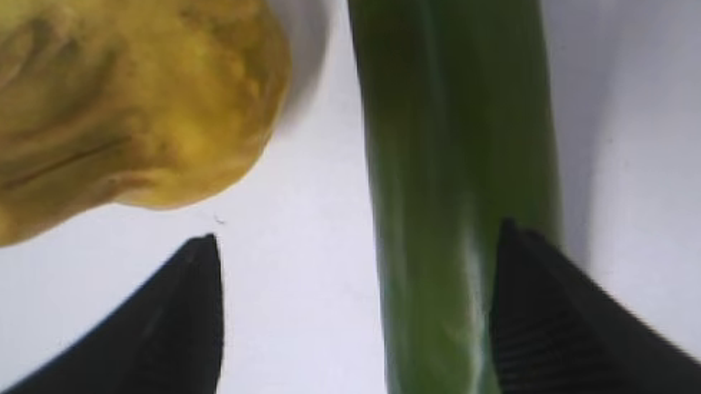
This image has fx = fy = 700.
The lateral correction needed for the cucumber at (x=447, y=25) is to the right.
The left/right gap between the gripper fingers and the pear at (x=118, y=75) measures 5 centimetres to the left.
Depth-wise, along the approach, the cucumber at (x=447, y=25) lies in front of the fingers by 3 centimetres.
